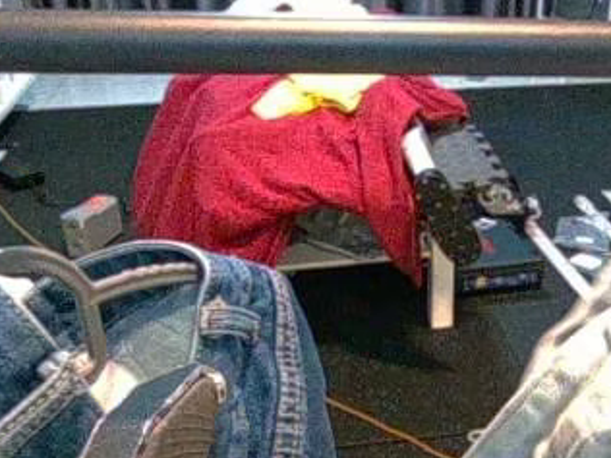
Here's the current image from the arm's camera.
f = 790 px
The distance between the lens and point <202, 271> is 0.297 m.
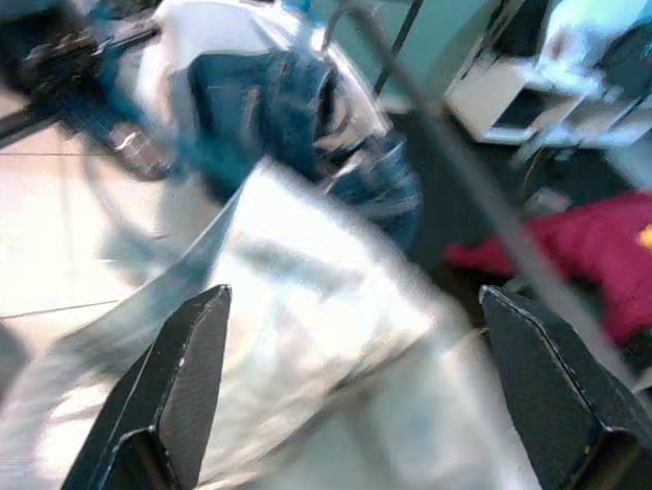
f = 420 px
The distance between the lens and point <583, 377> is 0.075 m.
